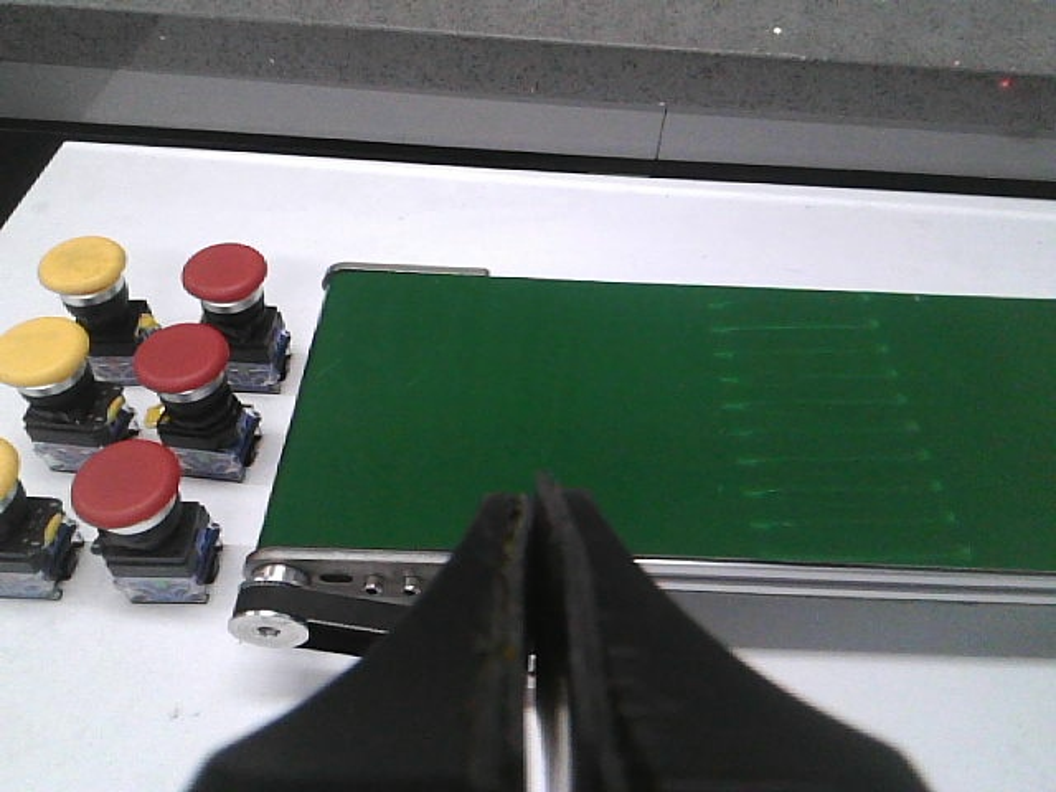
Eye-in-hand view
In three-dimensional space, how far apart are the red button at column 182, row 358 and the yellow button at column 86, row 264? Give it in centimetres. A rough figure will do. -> About 8 cm
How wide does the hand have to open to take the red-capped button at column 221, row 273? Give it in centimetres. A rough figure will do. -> About 4 cm
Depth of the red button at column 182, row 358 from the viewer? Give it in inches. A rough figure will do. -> About 13 in
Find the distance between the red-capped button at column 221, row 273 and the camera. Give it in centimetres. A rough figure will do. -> About 37 cm
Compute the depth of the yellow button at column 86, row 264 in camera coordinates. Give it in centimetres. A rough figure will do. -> About 37 cm
